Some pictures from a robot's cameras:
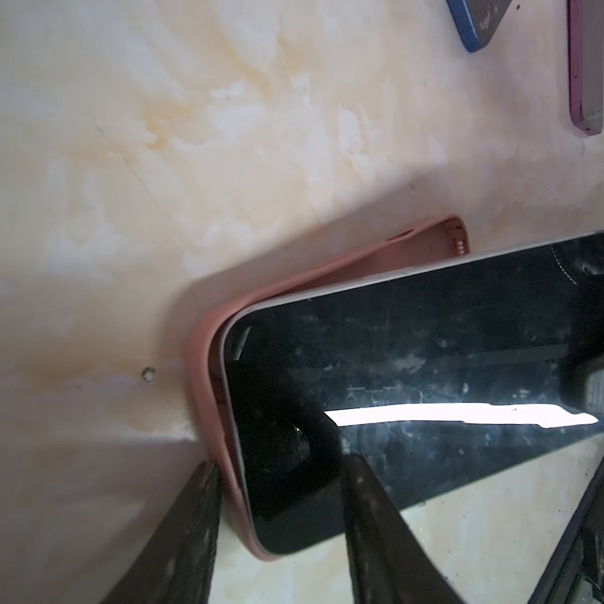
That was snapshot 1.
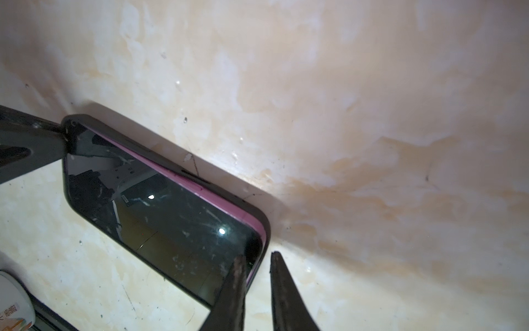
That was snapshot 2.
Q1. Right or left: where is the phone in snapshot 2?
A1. Left

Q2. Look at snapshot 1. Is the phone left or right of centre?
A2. Right

